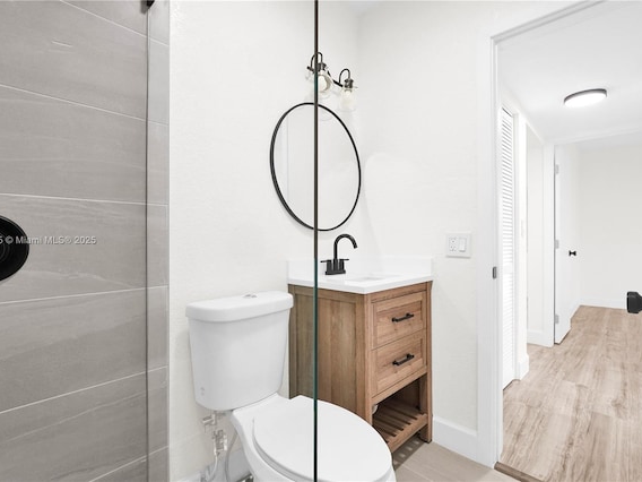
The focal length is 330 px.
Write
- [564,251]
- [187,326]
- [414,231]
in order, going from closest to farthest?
[187,326] < [414,231] < [564,251]

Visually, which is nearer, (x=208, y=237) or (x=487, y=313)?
(x=208, y=237)

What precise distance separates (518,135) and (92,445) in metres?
2.89

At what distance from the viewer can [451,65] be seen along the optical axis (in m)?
1.61

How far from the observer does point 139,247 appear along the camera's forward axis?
0.76m

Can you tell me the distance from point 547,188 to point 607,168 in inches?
28.3

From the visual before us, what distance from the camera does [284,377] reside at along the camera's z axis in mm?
808

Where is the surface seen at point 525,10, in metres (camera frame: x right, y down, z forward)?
(0.85, -0.96, 1.40)

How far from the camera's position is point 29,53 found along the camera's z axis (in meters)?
0.61

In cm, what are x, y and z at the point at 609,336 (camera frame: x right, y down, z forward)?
(259, 86, 302)

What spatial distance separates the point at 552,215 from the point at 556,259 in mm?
413

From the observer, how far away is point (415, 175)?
173 cm

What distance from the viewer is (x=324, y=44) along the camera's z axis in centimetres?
148

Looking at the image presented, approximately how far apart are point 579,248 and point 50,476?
4304 millimetres

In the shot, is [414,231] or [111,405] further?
[414,231]

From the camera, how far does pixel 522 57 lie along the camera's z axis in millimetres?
1978

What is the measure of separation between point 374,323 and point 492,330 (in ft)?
1.86

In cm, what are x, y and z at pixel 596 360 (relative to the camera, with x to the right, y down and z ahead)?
(213, 93, 261)

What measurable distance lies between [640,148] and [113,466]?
4097mm

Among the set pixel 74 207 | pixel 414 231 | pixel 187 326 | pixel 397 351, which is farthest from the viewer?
pixel 414 231

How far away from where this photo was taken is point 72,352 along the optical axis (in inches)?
26.0

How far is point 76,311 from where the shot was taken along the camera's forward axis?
667mm

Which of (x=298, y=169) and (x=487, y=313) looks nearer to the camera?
(x=298, y=169)
